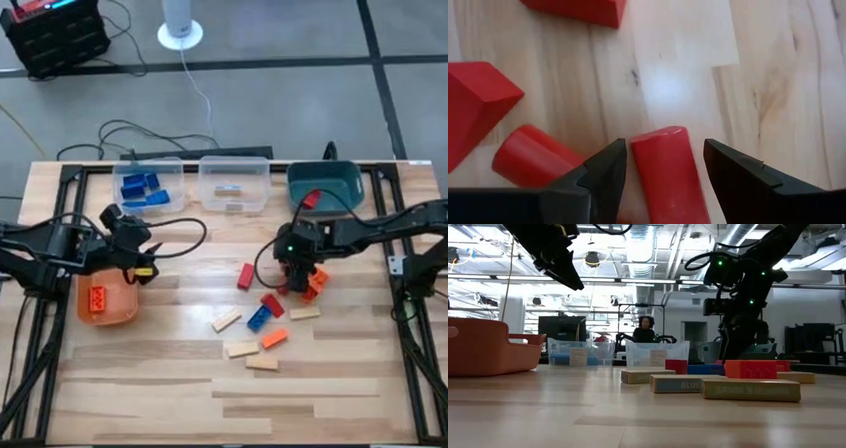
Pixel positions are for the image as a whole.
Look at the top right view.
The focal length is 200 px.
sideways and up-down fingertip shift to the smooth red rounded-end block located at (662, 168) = left by 0.5cm, then down by 0.3cm
